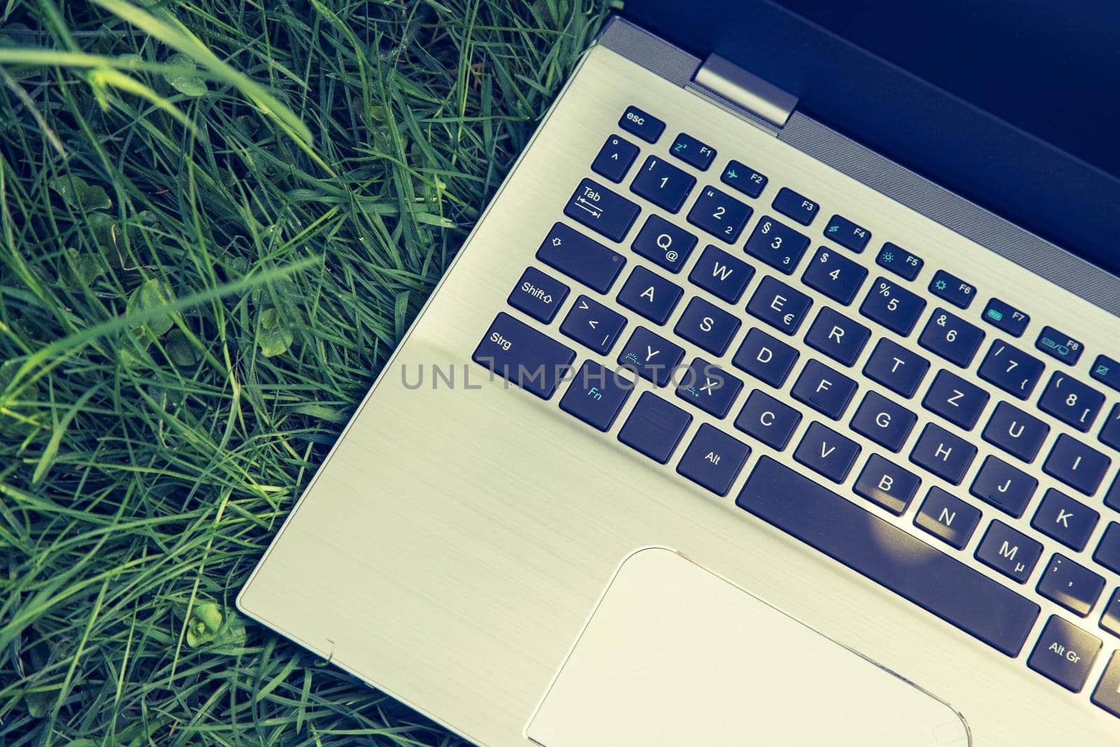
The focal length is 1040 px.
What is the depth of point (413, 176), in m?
0.354
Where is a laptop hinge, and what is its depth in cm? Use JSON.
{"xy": [745, 89], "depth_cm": 32.9}
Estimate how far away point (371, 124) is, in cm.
34.8
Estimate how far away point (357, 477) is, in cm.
31.2
